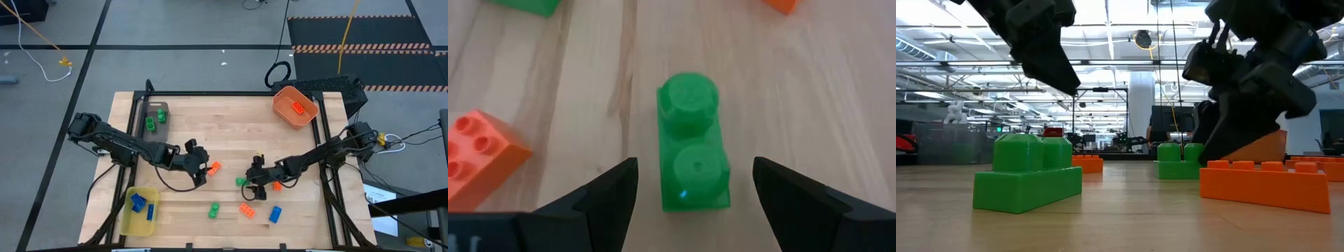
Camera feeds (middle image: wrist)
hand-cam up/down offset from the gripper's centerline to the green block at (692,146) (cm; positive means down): -1.7
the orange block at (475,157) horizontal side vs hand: left
